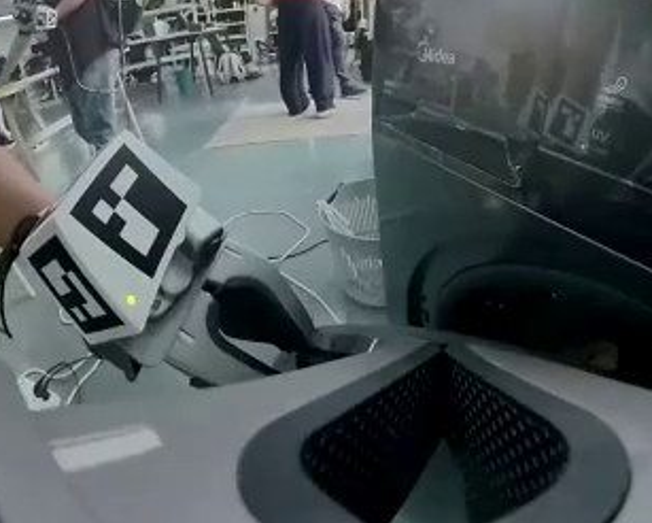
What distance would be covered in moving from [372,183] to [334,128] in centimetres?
140.3

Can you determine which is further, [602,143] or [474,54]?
[474,54]

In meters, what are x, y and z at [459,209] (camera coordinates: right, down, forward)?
(0.104, -0.039, 0.237)

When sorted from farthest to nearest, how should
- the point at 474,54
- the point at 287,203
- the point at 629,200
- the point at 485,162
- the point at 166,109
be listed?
the point at 166,109
the point at 287,203
the point at 485,162
the point at 474,54
the point at 629,200

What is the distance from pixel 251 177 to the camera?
72.95 inches

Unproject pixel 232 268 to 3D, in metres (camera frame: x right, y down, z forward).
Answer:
(-0.065, 0.006, 0.240)

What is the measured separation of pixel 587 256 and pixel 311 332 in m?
0.200

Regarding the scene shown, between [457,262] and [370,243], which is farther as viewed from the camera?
[370,243]

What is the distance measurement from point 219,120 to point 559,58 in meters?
3.171

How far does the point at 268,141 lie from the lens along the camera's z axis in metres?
2.256

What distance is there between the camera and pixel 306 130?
2.304 m

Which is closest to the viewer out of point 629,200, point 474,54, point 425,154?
point 629,200

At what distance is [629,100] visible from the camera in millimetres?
87

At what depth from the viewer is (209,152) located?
2.287 metres

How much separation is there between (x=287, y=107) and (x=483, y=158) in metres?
2.802

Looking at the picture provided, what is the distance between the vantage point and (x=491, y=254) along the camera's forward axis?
22.6 cm

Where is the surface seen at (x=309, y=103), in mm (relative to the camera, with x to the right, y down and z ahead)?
(-211, -1344, 2662)

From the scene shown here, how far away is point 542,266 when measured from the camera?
0.181 m

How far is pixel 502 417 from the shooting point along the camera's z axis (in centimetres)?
7.9

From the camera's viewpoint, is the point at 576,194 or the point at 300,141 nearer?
the point at 576,194

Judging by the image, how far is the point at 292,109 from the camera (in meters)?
2.651

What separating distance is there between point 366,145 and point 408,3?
72.71 inches

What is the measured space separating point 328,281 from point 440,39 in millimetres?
1007
